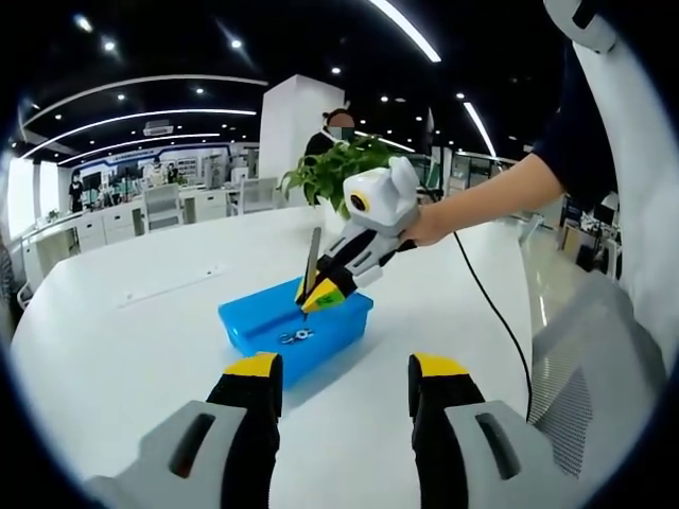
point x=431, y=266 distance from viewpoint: 539 mm
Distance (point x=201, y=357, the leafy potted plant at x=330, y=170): 574 mm
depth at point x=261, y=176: 3583 mm
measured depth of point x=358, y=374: 228 mm
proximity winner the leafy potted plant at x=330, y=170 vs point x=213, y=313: point x=213, y=313
